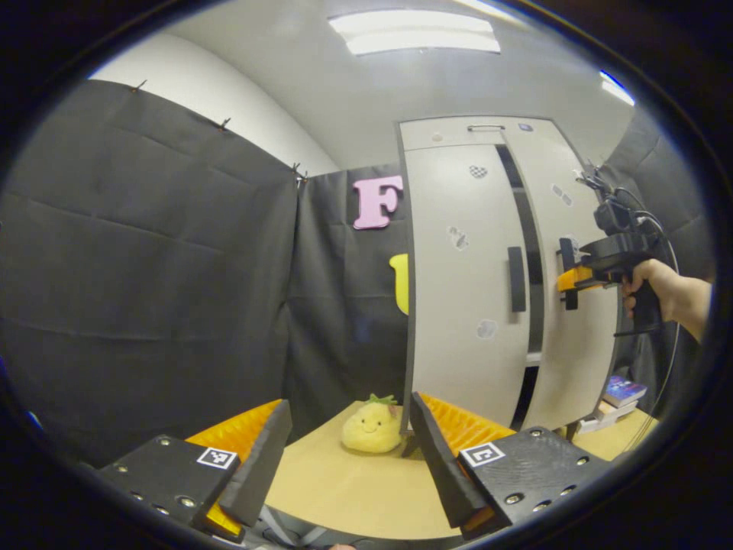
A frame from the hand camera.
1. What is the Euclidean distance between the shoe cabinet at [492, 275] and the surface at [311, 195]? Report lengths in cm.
About 122.2 cm, straight-line.
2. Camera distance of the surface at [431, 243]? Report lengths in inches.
About 21.6 in.
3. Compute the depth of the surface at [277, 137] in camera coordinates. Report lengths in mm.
1950 mm.
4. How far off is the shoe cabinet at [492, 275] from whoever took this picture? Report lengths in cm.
Estimated at 48.7 cm.
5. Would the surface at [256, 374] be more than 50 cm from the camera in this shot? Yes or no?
yes
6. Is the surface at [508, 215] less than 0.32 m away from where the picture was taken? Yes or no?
no
